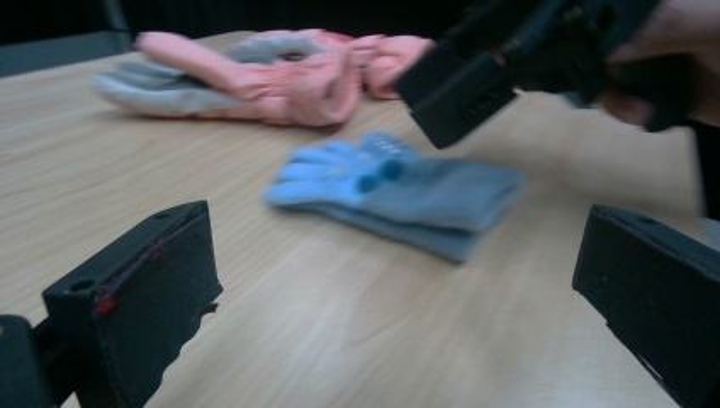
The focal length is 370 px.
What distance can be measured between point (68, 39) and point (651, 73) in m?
1.551

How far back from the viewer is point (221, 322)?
0.153m

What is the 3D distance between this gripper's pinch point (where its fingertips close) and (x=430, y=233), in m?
0.081

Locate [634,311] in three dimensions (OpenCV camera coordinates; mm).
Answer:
(56, 22, 75)

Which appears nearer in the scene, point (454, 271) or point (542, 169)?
point (454, 271)

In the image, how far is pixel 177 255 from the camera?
0.245 feet

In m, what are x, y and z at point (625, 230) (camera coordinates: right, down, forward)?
(0.055, 0.005, 0.076)

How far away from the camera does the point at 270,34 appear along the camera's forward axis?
36.2 centimetres

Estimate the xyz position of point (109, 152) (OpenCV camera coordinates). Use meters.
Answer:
(-0.181, -0.038, 0.264)

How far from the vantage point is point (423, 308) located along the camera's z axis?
162 millimetres

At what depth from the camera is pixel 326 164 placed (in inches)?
8.97

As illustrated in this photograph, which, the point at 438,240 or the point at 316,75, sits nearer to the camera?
the point at 438,240

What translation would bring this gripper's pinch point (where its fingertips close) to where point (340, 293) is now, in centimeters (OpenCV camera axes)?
(-1.8, 3.3, 5.4)

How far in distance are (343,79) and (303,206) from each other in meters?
0.138

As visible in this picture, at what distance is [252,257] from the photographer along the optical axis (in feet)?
0.602

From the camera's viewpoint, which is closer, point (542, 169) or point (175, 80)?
point (542, 169)

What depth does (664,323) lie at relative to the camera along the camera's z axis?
0.225 ft

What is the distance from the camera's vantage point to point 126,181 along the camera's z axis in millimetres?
235

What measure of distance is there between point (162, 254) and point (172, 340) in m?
0.018

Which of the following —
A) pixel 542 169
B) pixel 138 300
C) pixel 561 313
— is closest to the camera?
pixel 138 300

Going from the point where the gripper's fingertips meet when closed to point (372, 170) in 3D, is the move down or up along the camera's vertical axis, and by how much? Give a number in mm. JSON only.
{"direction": "up", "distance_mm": 27}

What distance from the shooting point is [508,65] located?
0.483ft

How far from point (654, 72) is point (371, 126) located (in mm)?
192

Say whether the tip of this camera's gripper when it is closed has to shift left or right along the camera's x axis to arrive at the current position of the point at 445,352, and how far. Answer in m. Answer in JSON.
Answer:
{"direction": "right", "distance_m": 0.024}

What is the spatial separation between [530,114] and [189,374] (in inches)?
13.50

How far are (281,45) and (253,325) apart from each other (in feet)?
0.961

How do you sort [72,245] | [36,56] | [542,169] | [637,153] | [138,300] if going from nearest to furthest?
[138,300], [72,245], [542,169], [637,153], [36,56]
